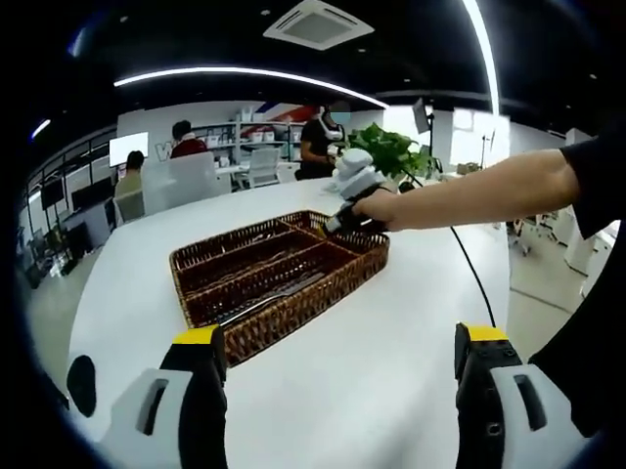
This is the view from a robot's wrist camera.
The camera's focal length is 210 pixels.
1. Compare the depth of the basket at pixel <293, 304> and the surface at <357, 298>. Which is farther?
The surface at <357, 298> sits farther back.
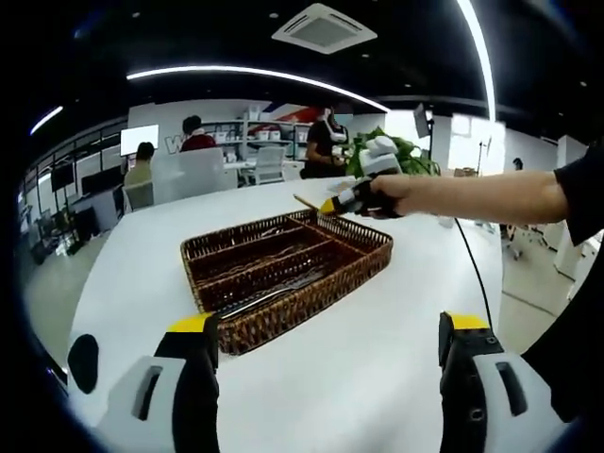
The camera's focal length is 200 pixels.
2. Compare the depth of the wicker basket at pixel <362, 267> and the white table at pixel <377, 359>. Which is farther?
The wicker basket sits farther back.
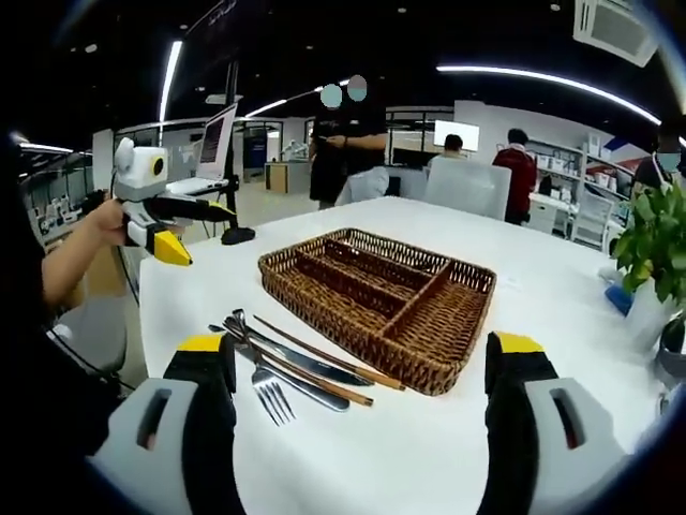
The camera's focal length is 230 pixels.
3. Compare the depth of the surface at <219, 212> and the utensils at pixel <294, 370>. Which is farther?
The surface at <219, 212> sits farther back.
